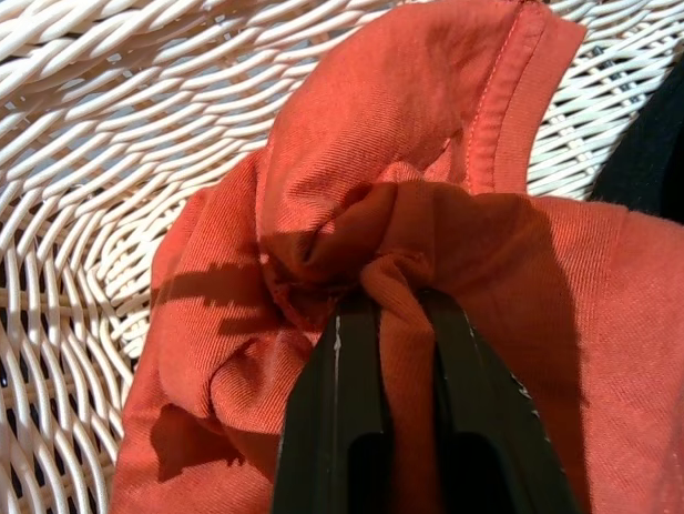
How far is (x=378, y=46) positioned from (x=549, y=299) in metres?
0.074

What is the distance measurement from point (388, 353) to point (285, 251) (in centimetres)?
3.6

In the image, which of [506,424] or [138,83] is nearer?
[506,424]

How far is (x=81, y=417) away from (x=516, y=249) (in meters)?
0.121

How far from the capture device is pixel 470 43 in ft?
0.378

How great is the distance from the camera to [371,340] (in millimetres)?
88

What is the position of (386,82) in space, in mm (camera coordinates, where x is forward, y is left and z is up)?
(102, -11, 42)

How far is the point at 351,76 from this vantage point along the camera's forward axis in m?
0.102

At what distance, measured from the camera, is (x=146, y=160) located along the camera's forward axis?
0.116m

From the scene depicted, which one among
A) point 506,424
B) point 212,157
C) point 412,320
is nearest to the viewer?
point 506,424

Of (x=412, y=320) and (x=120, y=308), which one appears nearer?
(x=412, y=320)

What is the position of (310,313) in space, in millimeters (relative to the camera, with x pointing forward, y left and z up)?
(111, 8, -14)

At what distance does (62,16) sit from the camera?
0.280 ft

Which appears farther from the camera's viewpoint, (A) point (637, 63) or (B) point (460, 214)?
(A) point (637, 63)

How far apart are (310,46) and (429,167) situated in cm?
4.5

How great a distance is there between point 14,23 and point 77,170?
36 mm

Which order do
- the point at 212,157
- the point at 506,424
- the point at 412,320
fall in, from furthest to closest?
the point at 212,157 → the point at 412,320 → the point at 506,424

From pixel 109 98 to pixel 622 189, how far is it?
13.8 cm

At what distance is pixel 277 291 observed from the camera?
0.111m

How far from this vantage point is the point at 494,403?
0.071m

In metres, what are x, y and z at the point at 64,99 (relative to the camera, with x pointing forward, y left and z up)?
(0.097, 0.063, 0.036)

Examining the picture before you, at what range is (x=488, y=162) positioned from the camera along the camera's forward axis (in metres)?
0.130

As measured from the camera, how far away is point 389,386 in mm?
79
